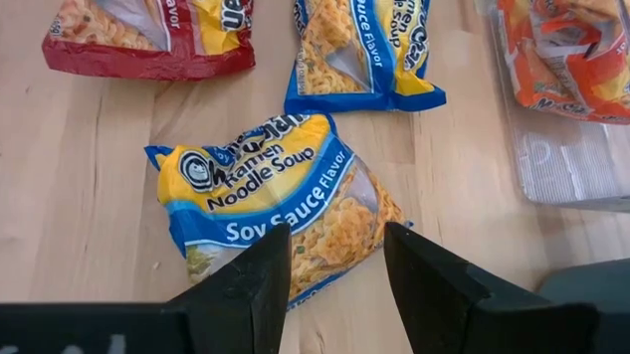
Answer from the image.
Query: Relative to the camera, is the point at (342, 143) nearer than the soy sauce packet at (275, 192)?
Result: no
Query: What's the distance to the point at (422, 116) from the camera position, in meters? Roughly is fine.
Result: 0.26 meters, roughly.
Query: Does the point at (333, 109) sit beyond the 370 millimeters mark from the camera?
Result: no
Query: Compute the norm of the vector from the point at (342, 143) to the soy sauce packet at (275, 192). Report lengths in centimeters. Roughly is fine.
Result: It's about 5 centimeters.
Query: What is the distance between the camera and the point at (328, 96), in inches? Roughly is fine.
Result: Estimated at 9 inches.
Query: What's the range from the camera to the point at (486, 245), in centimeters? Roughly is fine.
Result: Close to 24 centimeters.
